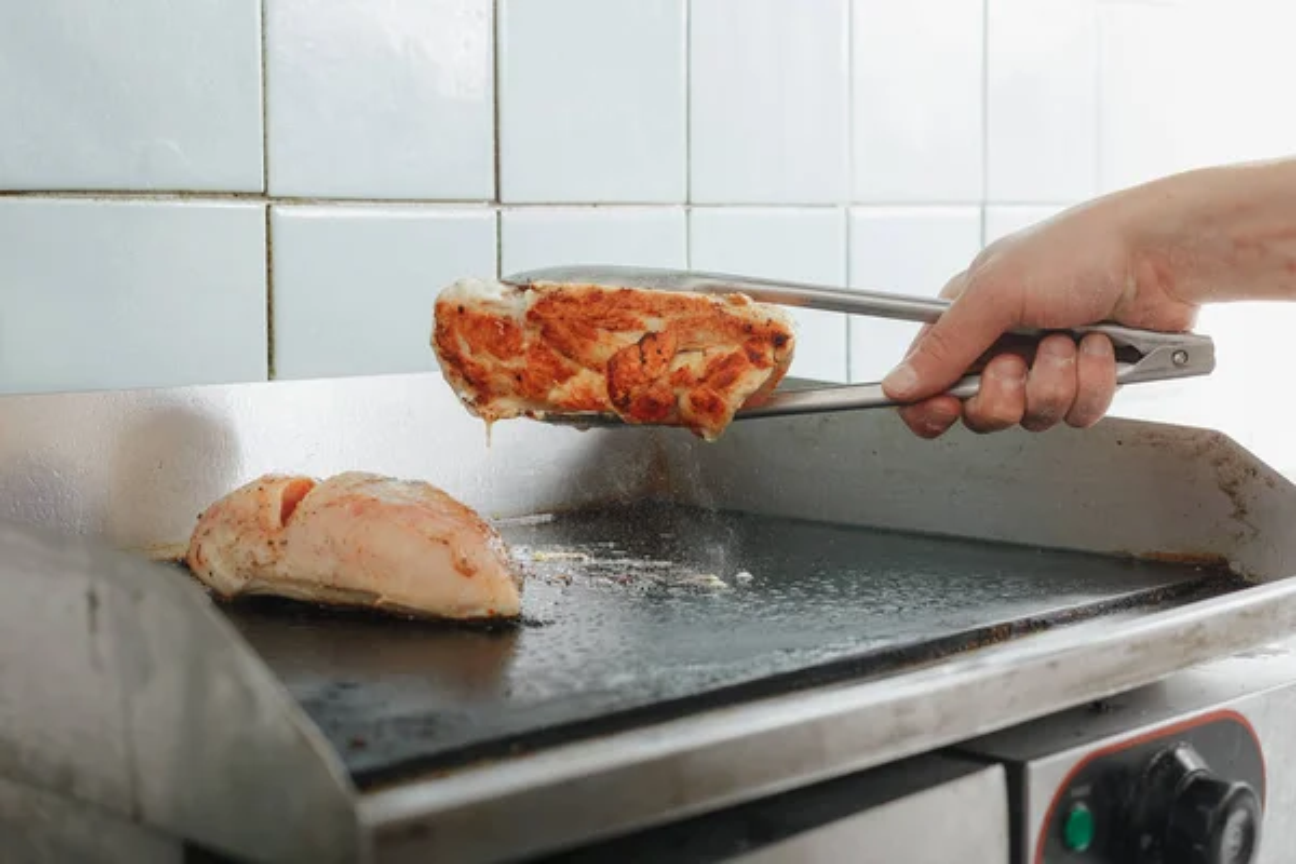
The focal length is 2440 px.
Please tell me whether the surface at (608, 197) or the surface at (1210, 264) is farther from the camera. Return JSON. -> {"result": "surface at (608, 197)"}
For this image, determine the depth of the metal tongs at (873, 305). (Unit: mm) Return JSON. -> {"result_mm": 979}
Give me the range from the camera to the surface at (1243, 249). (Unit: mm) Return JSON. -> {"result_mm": 1052}
